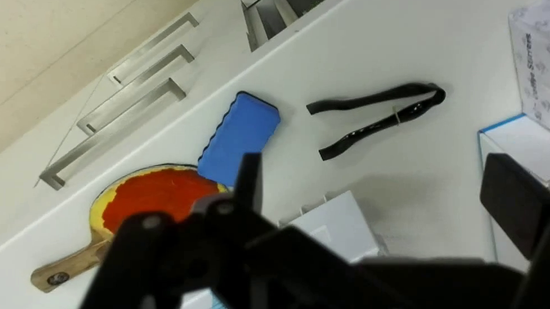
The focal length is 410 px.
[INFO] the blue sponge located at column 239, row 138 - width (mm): 54
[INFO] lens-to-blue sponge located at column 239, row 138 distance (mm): 446
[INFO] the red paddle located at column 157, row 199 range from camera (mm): 481
